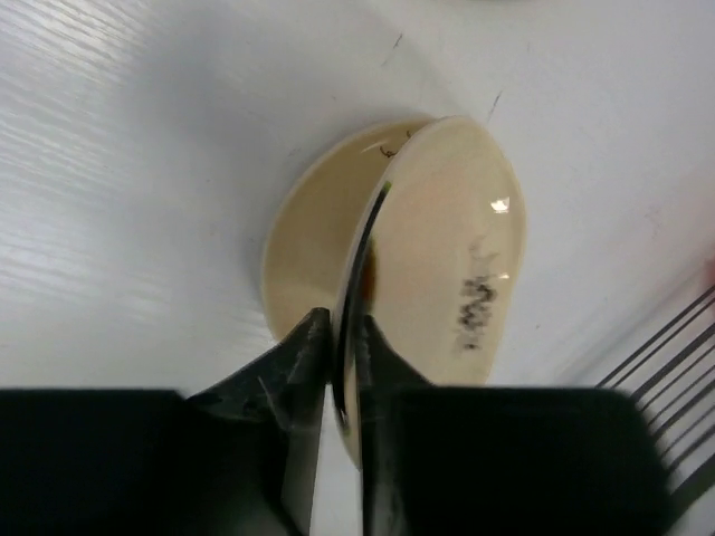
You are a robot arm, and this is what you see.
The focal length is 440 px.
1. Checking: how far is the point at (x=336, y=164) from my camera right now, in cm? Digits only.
19.7
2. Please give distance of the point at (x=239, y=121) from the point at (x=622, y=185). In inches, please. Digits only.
9.3
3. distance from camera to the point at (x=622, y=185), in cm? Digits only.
27.2
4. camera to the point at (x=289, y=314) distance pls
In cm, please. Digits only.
21.6
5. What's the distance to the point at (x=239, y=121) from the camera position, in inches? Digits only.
7.1
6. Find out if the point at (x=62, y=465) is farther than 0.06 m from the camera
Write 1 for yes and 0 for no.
0
